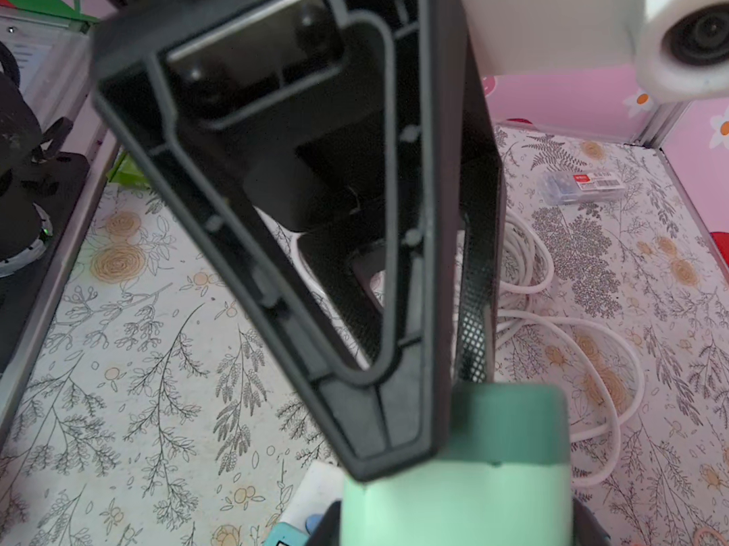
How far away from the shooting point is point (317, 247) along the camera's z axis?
0.14m

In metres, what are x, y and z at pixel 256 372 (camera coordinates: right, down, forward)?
(-0.082, 0.075, 0.392)

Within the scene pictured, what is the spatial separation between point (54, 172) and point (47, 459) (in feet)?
0.81

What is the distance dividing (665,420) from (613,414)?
69 mm

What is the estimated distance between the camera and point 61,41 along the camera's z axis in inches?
23.14

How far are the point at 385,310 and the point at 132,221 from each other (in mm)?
444

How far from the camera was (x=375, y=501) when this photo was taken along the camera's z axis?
8.0 cm

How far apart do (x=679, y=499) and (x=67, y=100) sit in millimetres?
696

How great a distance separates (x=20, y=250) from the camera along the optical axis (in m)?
0.41

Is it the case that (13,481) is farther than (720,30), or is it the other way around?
(13,481)

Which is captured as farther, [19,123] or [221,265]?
[19,123]

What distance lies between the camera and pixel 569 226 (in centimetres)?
52.9

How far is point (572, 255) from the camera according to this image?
502 mm

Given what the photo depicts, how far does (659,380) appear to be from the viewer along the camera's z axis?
420 mm

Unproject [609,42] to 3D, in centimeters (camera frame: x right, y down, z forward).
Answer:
(6.1, -5.4, 10.2)

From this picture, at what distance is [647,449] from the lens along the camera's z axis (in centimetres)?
37.9

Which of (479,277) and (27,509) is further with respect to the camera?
(27,509)

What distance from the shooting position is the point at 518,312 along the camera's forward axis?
1.406ft

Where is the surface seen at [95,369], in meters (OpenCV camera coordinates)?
(-0.192, 0.067, 0.384)

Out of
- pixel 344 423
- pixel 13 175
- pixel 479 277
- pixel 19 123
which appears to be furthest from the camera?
pixel 13 175

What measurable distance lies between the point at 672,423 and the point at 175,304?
0.47 metres

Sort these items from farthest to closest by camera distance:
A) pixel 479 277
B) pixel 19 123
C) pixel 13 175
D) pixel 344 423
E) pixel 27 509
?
pixel 13 175, pixel 19 123, pixel 27 509, pixel 479 277, pixel 344 423
